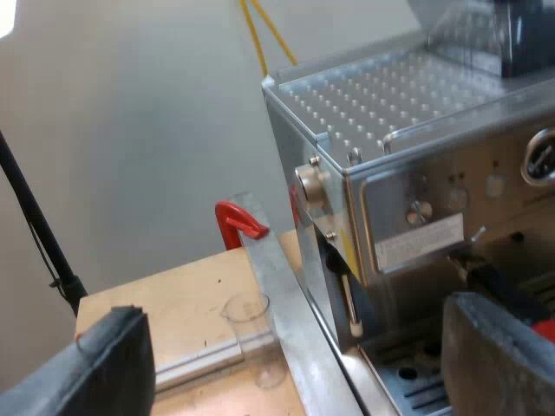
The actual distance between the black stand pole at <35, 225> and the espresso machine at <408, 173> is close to 825 millimetres.
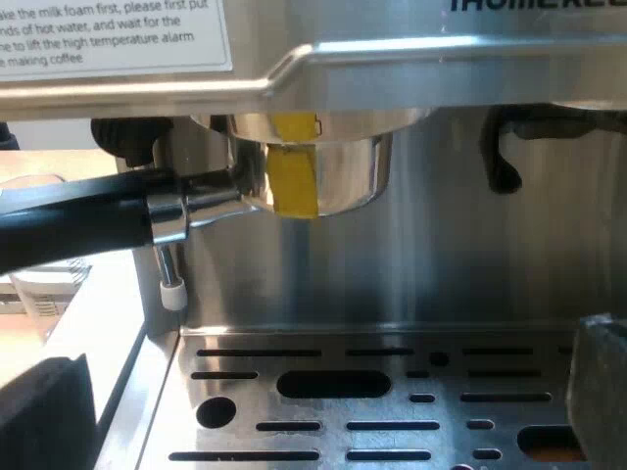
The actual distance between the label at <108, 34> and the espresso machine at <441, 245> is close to 202 millimetres.
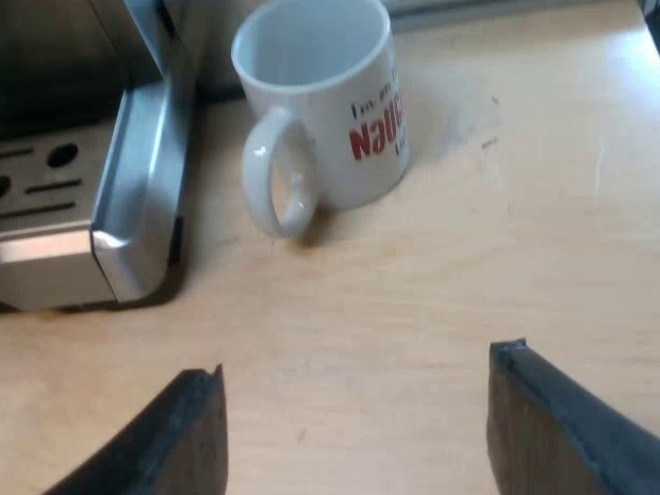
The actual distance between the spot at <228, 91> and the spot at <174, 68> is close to 53 millimetres.
